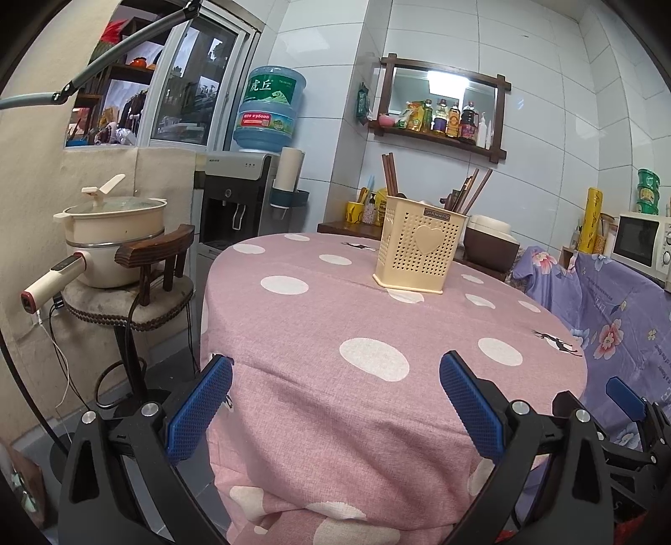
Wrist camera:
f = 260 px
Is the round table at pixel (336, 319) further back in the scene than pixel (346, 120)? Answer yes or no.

no

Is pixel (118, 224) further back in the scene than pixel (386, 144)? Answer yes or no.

no

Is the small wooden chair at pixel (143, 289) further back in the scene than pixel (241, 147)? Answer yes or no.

no

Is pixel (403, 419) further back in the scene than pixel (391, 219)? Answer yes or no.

no

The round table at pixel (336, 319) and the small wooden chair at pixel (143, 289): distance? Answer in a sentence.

The segment joining the round table at pixel (336, 319) and the small wooden chair at pixel (143, 289) has a length of 396 mm.

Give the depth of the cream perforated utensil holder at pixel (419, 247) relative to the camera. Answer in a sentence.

The cream perforated utensil holder at pixel (419, 247) lies at roughly 420 mm from the camera.

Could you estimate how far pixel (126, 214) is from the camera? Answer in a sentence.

Pixel (126, 214) has a depth from the camera of 367 mm.

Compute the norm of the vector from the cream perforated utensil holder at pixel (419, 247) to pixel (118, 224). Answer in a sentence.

Pixel (118, 224) lies at a distance from the cream perforated utensil holder at pixel (419, 247) of about 574 mm.

